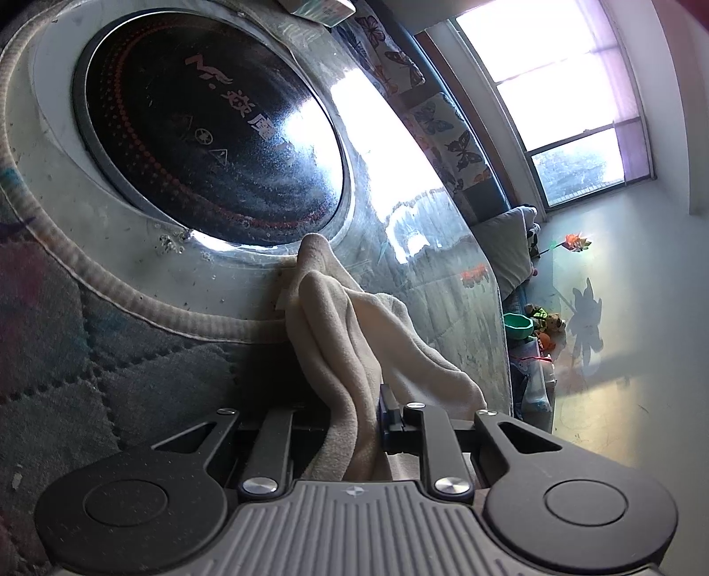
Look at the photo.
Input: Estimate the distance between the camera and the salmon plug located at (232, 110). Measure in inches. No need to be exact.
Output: Not in frame.
